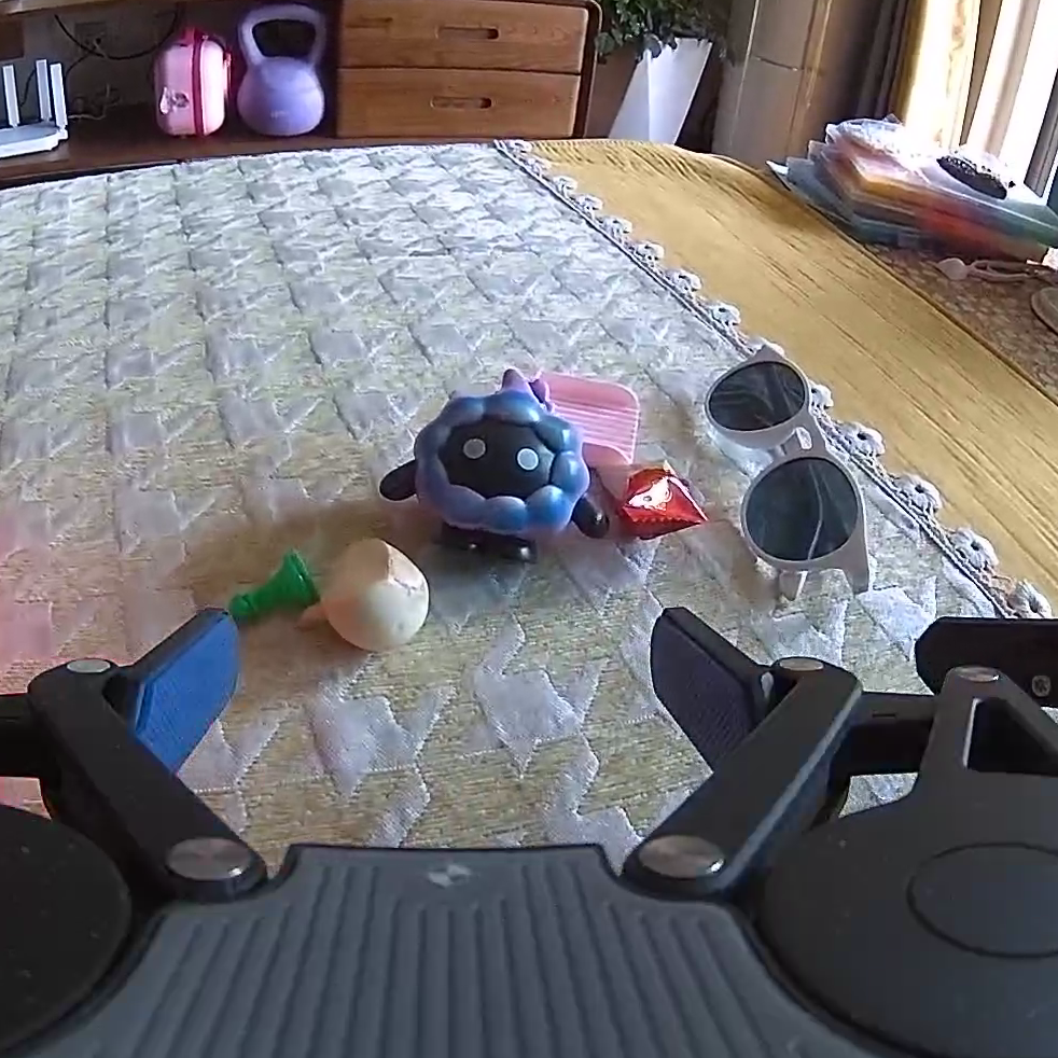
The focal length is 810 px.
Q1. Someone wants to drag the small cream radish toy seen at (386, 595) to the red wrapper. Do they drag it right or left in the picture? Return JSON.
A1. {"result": "right"}

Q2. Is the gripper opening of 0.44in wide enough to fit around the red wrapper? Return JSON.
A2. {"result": false}

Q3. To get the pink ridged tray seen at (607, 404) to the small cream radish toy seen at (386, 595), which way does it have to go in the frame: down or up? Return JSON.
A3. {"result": "down"}

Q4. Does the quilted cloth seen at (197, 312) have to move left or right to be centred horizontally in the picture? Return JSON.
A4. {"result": "right"}

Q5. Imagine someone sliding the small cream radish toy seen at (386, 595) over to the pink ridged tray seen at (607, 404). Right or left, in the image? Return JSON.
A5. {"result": "right"}

